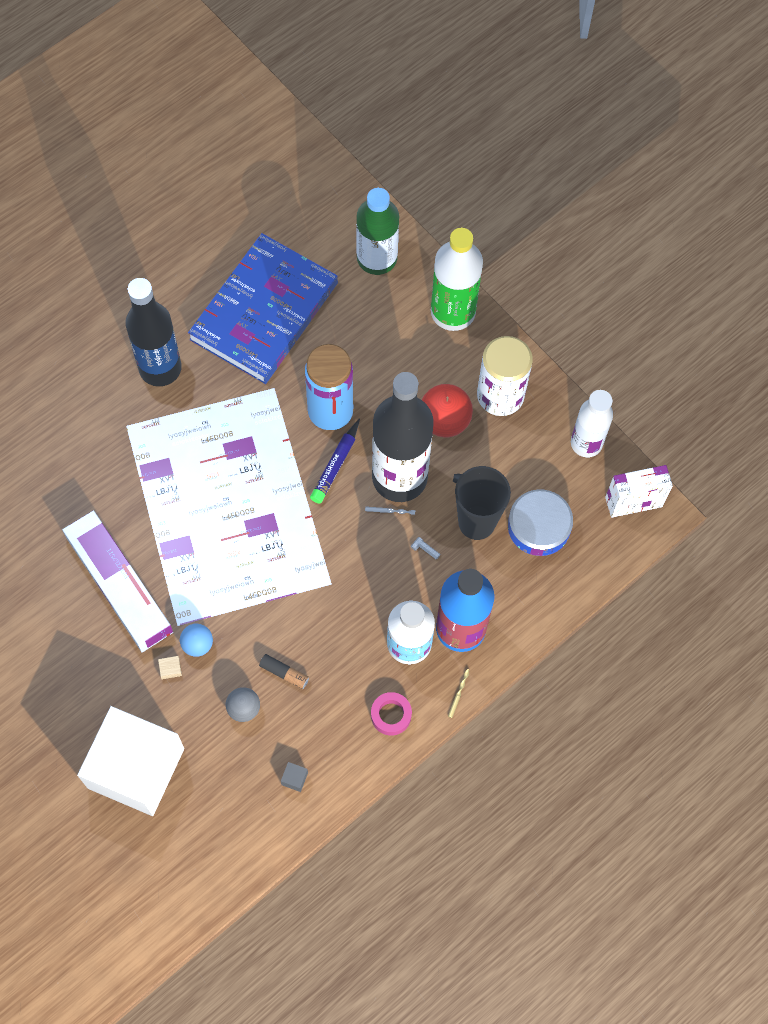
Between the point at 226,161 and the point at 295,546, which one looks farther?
the point at 226,161

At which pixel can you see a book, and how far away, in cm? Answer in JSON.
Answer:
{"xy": [263, 308], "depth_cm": 232.9}

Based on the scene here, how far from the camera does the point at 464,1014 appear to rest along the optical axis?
2.730 meters

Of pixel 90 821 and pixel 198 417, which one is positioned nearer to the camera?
pixel 90 821

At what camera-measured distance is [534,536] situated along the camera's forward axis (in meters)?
2.205

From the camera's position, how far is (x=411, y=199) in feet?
10.697

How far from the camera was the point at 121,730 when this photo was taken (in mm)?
2053

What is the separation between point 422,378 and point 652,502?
363 mm

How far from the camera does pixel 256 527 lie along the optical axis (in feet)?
7.351

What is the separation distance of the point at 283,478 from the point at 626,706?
3.081ft

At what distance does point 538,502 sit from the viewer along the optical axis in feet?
7.289

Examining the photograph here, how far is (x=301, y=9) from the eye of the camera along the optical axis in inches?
134.32

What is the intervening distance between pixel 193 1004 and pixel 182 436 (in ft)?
3.323

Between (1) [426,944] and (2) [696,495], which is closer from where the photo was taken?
(1) [426,944]

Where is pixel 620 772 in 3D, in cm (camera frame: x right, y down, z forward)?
(40.7, 44.9, 287.3)

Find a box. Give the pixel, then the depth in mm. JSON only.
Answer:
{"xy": [117, 581], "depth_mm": 2175}

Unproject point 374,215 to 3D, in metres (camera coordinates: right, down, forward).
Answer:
(-0.013, -0.400, 2.250)

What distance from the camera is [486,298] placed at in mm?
2366

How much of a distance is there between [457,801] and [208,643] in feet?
2.785
